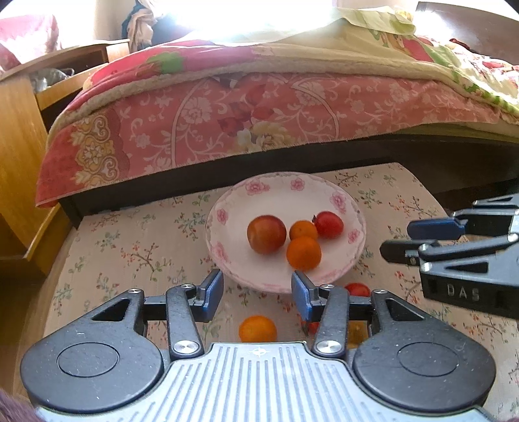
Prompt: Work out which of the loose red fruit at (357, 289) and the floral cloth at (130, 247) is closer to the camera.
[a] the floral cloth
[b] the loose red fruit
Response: b

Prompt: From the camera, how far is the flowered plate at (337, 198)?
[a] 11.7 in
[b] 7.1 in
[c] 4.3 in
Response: a

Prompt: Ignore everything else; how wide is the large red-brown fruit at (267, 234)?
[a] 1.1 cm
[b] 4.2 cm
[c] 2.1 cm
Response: b

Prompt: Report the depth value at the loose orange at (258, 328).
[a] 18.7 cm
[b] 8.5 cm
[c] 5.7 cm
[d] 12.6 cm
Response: a

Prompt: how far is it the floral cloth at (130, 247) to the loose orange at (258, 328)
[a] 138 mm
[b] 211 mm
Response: b

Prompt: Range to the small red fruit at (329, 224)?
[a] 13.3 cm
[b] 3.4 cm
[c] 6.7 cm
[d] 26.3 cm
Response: d

